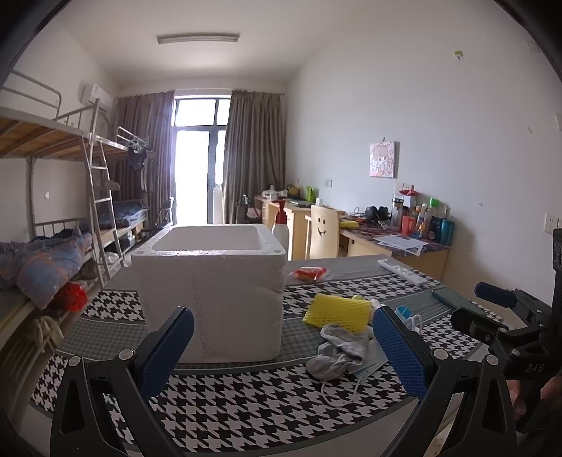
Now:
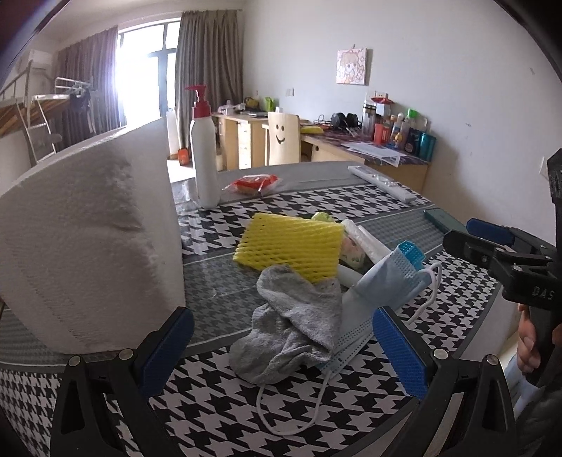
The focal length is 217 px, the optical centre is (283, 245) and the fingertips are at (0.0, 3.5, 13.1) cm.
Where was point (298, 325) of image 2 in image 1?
[345, 350]
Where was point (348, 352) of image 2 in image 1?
[371, 368]
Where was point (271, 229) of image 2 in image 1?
[327, 304]
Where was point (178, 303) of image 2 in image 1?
[280, 338]
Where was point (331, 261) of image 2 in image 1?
[362, 322]
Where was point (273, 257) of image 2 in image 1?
[328, 320]
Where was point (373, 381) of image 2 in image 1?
[386, 384]
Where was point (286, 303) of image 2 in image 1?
[338, 340]
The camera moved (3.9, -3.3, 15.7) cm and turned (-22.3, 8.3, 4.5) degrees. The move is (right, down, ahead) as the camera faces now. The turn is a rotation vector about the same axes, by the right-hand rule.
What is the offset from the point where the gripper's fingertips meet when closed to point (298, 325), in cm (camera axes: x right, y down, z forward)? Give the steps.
In image 1: (345, 350)
Lens distortion: too large to triangulate
Depth by eye ≈ 15.1 cm
Right of the camera ≈ 1.1 cm
Down from the camera ≈ 5.9 cm
Offset = (right, down, depth) − fingertips = (1.1, 5.9, 15.1) − (0.0, 3.5, 13.1) = (1.1, 2.4, 2.0) cm
If I closed now, would that point be between the fingertips? no
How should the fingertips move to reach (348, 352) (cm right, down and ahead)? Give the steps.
In image 1: (371, 368)
Lens distortion: too large to triangulate
Depth by eye ≈ 15.7 cm
Right of the camera ≈ 5.3 cm
Down from the camera ≈ 8.8 cm
Offset = (right, down, depth) − fingertips = (5.3, 8.8, 15.7) − (0.0, 3.5, 13.1) = (5.3, 5.3, 2.6) cm
If I closed now, would that point be between the fingertips? no
